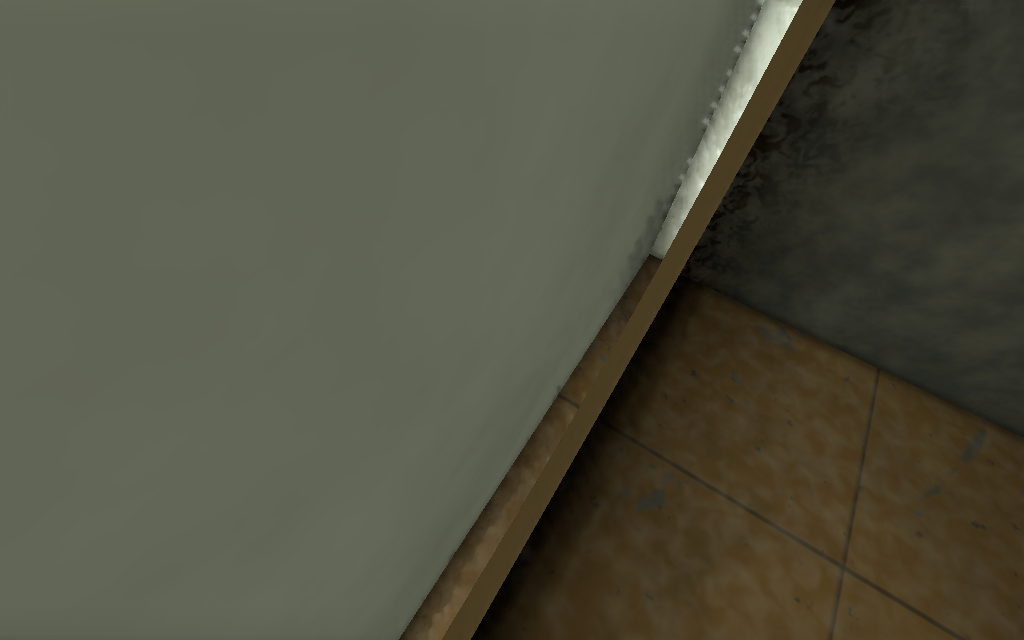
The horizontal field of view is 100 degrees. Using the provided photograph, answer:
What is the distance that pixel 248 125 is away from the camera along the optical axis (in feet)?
0.334

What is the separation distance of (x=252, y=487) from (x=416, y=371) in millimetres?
100

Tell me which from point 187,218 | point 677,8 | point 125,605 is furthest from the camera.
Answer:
point 677,8

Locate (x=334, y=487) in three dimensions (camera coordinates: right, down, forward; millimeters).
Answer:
(-96, 90, 235)

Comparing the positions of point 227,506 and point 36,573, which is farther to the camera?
point 227,506

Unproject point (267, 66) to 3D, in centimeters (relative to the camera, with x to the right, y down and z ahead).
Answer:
(-5.6, -5.8, 9.9)

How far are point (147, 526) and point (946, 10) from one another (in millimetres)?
1008

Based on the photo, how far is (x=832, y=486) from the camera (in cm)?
90.1

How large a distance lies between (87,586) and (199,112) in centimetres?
13.9

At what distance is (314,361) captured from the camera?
166 millimetres

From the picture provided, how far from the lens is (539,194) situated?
0.282 m

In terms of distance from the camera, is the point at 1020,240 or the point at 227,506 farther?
the point at 1020,240

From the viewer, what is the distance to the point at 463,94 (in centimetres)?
16.5

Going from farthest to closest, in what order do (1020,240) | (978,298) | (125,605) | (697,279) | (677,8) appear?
(697,279) → (978,298) → (1020,240) → (677,8) → (125,605)

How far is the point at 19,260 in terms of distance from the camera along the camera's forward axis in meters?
0.079

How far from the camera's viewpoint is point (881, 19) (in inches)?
25.90

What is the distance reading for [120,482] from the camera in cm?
11.9

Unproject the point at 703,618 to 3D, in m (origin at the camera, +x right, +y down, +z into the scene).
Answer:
(0.335, 0.522, 0.761)

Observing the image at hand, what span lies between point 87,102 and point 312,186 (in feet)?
0.172

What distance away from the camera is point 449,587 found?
768mm

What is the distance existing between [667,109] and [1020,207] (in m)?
0.702

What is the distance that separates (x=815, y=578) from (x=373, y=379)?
0.973 m

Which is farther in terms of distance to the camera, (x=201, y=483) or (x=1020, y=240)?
(x=1020, y=240)
